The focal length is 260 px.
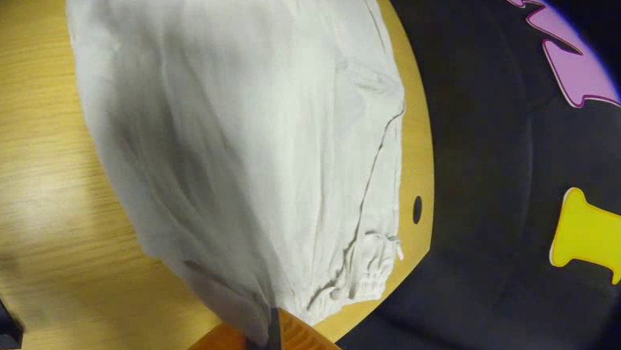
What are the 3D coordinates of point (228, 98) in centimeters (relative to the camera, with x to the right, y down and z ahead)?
(-5.1, -5.8, 15.5)

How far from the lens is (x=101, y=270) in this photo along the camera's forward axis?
0.094m

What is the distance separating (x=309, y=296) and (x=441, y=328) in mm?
587

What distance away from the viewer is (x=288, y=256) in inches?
7.46

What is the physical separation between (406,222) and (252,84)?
375mm

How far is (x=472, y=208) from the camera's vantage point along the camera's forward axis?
49.5 centimetres

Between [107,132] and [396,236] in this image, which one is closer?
[107,132]

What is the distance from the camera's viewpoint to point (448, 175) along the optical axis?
1.781 feet

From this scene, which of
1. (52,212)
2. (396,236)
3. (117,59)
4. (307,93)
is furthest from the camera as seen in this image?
(396,236)

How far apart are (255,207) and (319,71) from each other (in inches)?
6.19

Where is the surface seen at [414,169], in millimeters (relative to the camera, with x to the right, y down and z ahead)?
(196, -17, 451)

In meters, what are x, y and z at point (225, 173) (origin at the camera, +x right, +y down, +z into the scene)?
(-0.053, -0.001, 0.154)

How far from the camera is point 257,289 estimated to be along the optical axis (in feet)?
0.526

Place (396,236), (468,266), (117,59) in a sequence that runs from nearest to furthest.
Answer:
(117,59) → (396,236) → (468,266)

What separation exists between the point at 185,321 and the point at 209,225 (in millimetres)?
79

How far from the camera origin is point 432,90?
0.538 metres

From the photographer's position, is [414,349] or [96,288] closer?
[96,288]

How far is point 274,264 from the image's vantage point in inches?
7.02

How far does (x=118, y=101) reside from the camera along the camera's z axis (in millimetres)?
106

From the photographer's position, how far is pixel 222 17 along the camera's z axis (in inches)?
5.86

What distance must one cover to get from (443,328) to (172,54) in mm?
803

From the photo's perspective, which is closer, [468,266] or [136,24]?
[136,24]

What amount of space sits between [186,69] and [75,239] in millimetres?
131
